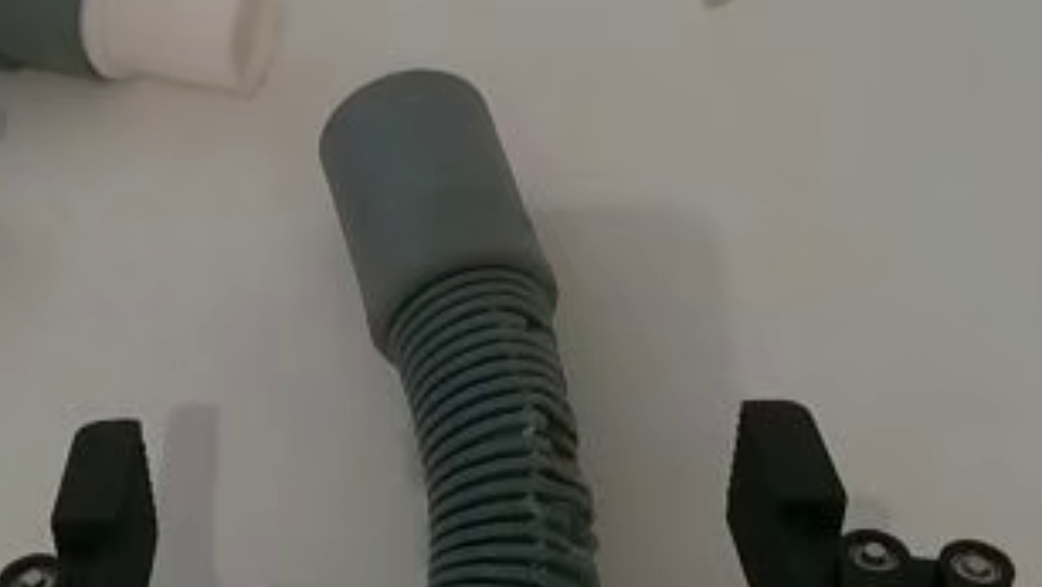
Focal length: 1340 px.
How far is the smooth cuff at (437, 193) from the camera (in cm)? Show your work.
True span ≈ 2.5 cm
Edges: (341, 229), (510, 167)
Span in the image = sqrt((510 - 341)^2 + (229 - 167)^2) = 180 px
Distance = focal length * true span / span in the image = 1340 * 2.5 / 180 = 18.6 cm
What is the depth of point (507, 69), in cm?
22.3
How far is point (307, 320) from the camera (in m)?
0.205
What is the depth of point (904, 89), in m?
0.209
